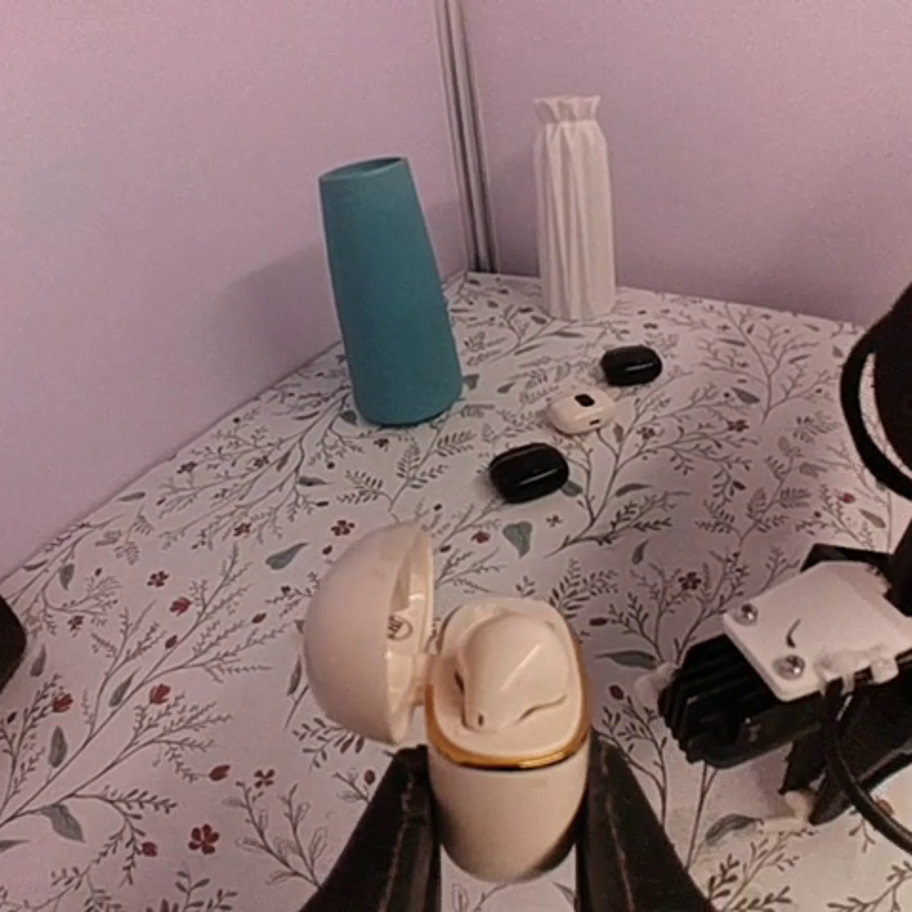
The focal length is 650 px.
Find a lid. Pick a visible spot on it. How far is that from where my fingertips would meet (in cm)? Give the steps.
Where the fingertips would meet: at (507, 774), depth ~ 9.4 cm
Lid: at (369, 612), depth ~ 7.6 cm
Forward = object depth - fingertip depth = 7.6 - 9.4 = -1.8 cm
Right of the fingertips ~ -1.7 cm
Down from the fingertips ~ -3.2 cm
Straight-line distance = sqrt(forward**2 + right**2 + down**2) = sqrt((-1.8)**2 + (-1.7)**2 + (-3.2)**2) = 4.0 cm
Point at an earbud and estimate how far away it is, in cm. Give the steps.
Location: (513, 664)
Opposite edges: (460, 678), (569, 662)
Size in the image = sqrt((569 - 460)**2 + (678 - 662)**2) = 110 px
True size ~ 1.4 cm
Distance = focal length * true size / size in the image = 650 * 1.4 / 110 = 8.3 cm
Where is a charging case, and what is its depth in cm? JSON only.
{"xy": [508, 783], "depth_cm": 6.9}
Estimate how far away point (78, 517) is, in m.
0.479
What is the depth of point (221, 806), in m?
0.267
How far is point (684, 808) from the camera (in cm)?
25.1
